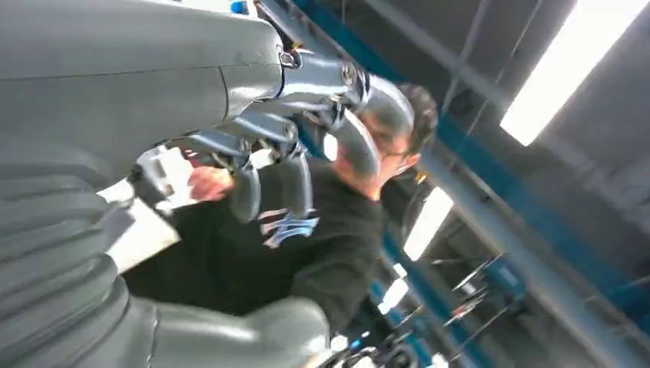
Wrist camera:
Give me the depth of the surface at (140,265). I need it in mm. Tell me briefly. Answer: Relative to the camera, the surface at (140,265) sits at a depth of 696 mm.
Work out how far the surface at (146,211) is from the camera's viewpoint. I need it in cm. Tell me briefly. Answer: The surface at (146,211) lies at roughly 60.2 cm from the camera.
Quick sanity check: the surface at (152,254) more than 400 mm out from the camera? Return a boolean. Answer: true
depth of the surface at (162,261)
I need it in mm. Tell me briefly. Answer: The distance between the lens and the surface at (162,261) is 689 mm.
